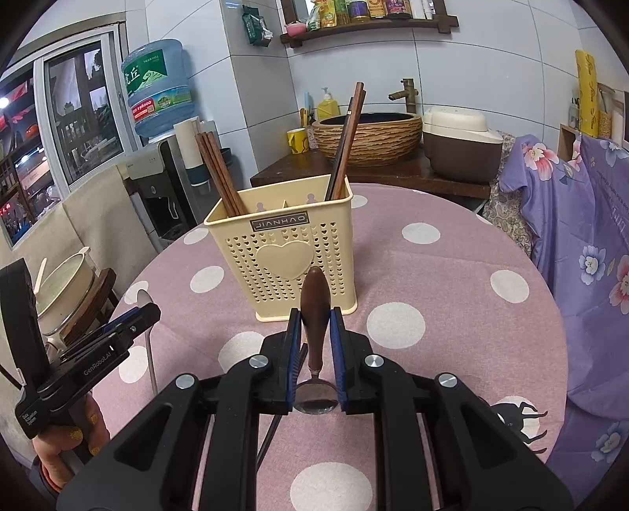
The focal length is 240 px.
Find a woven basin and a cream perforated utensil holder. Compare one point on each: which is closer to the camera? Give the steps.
Woven basin: at (385, 137), depth: about 61.5 cm
Cream perforated utensil holder: at (269, 247), depth: about 22.9 cm
Compare the depths: 22.9 < 61.5
Closer: cream perforated utensil holder
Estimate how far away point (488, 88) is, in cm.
62.0
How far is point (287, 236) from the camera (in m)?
0.22
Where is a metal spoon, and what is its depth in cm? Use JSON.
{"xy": [315, 398], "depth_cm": 10.4}
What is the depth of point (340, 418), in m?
0.19
